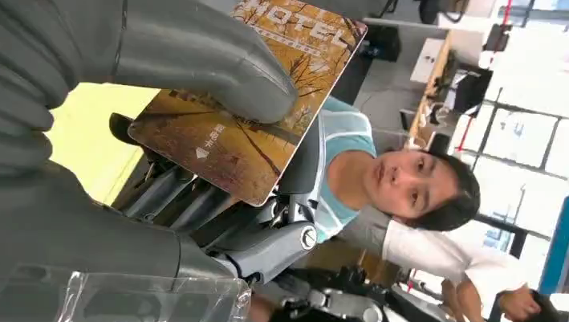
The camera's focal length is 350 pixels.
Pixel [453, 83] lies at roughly 2.78m from the camera.
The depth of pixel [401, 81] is 2.92m.
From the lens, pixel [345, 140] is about 0.86m away.
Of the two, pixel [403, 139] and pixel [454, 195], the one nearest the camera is pixel [454, 195].
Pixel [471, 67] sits 2.75m from the camera.
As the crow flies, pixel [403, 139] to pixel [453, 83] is 0.63m.
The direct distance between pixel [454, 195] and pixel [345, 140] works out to 0.27m.
